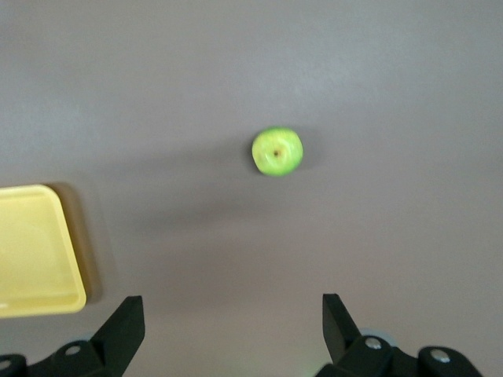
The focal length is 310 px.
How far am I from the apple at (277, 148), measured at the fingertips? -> 33.3cm
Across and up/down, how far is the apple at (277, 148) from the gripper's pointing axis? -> right 5.0cm; up 8.7cm
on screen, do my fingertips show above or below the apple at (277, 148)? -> below
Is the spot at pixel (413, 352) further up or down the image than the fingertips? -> down
